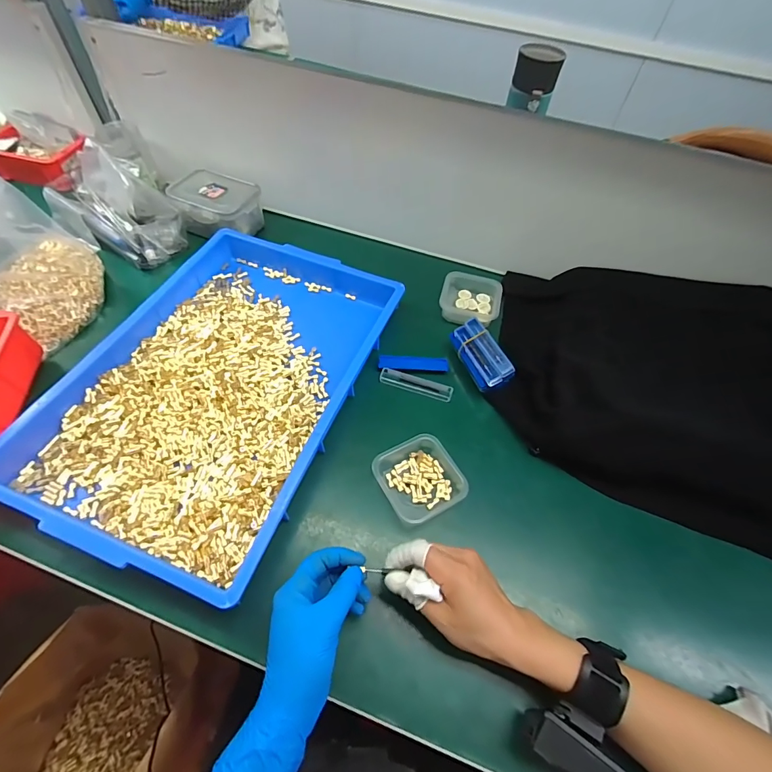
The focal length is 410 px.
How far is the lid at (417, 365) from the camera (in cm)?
52.1
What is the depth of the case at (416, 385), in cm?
51.1
